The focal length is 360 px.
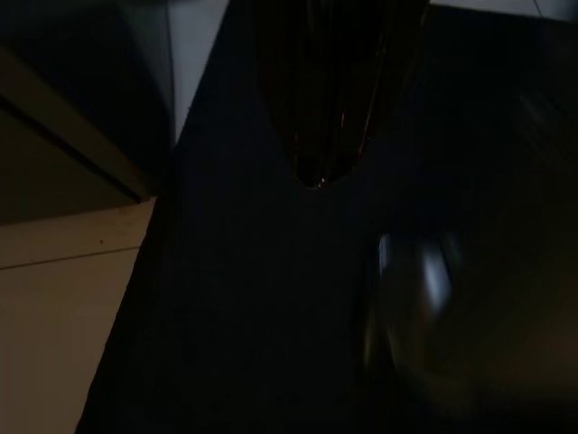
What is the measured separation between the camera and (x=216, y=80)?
895 mm

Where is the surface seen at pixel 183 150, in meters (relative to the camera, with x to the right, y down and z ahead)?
(-0.245, -0.183, 0.850)

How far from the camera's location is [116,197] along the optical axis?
30.08 inches

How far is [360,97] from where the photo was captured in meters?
0.07

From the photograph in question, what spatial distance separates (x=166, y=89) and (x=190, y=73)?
8.9 centimetres

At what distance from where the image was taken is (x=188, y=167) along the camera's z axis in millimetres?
839

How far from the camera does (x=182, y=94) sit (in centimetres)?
90.2

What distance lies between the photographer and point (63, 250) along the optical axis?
2.662ft

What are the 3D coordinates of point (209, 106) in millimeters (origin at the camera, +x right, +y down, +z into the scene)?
(-192, -299, 880)

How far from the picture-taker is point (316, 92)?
0.237 feet

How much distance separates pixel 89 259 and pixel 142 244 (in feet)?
0.41

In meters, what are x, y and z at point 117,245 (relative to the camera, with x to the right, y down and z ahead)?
(-0.379, 0.040, 0.801)

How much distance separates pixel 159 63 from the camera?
32.76 inches

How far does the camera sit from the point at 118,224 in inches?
32.08
